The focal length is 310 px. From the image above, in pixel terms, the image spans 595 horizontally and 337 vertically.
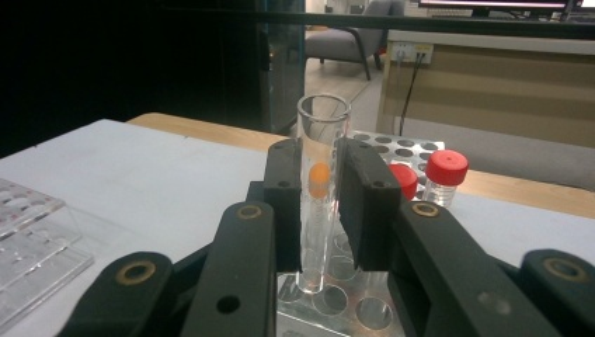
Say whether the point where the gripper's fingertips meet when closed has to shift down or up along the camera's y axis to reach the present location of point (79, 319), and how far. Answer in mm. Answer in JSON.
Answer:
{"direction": "down", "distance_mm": 16}

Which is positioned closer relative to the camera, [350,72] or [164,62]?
[164,62]

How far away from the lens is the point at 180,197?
0.368 meters

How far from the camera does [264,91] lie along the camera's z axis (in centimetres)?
159.3

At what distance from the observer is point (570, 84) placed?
114.3cm

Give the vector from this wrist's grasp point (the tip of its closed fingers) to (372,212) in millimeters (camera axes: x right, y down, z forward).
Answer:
(11, 5, -33)

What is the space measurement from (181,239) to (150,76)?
3.553ft

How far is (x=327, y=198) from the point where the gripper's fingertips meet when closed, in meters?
0.017

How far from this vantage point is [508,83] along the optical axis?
1.230m

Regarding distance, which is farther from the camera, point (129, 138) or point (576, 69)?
point (576, 69)

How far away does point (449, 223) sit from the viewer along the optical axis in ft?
0.228

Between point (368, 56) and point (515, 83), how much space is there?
2.328 metres

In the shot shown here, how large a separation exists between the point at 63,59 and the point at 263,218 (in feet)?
3.630

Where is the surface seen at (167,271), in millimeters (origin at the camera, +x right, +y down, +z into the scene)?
(-24, 19, 57)

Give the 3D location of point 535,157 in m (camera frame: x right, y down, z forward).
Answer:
(1.430, -0.062, 1.818)

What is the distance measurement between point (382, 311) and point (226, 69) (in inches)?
55.61

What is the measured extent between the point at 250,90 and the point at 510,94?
115.4 centimetres

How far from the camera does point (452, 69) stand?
1.300m

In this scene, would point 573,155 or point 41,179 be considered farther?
point 573,155

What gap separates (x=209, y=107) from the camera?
1449mm

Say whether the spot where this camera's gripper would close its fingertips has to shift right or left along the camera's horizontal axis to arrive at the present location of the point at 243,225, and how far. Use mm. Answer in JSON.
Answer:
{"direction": "left", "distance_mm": 21}

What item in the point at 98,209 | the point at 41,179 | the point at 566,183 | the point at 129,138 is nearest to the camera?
the point at 98,209

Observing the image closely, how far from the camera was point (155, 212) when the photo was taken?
1.128 ft

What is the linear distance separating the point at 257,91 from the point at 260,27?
1.002 feet

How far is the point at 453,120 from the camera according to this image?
1.384 meters

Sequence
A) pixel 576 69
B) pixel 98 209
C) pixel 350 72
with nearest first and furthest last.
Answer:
pixel 98 209
pixel 576 69
pixel 350 72

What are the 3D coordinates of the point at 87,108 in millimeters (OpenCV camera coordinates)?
(-683, -194, 988)
